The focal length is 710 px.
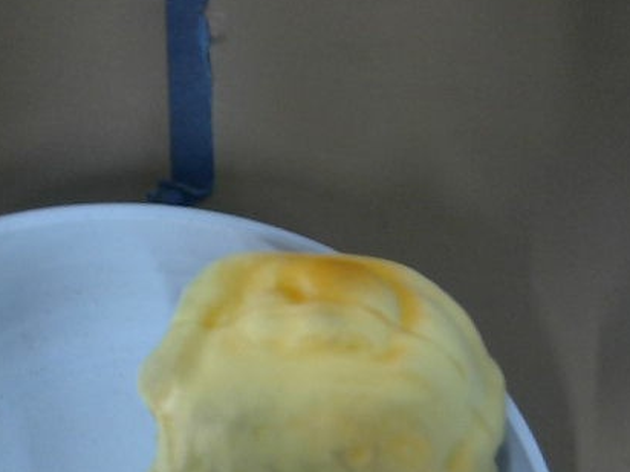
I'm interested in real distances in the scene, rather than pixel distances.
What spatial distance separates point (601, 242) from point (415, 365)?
0.263ft

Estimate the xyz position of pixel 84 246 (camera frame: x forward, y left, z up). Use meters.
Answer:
(0.159, 0.052, -0.002)

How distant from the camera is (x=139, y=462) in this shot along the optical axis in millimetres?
178

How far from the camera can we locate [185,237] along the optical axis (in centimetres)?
14.7

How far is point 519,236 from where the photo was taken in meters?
0.174

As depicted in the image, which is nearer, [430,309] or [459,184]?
[430,309]

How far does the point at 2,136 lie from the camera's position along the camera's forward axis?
0.166 m

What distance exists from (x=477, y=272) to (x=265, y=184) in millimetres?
57

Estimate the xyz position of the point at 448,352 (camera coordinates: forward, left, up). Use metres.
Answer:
(0.122, -0.023, -0.020)

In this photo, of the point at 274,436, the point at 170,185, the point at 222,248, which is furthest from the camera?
the point at 170,185

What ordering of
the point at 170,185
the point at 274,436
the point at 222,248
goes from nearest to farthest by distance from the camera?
the point at 274,436 < the point at 222,248 < the point at 170,185

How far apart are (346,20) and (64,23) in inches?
2.50

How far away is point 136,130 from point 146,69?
1.4 cm

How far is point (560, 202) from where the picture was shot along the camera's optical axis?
173 mm

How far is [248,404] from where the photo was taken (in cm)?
12.1

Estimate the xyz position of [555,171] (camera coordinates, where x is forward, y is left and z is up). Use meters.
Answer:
(0.172, -0.058, 0.015)

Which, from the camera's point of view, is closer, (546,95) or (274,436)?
(274,436)

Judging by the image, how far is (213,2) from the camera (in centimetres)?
16.2

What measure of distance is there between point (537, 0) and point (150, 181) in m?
0.099

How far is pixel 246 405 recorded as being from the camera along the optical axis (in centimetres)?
12.1

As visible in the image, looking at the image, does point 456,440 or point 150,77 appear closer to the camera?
point 456,440

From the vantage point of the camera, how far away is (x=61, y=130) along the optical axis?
0.544ft
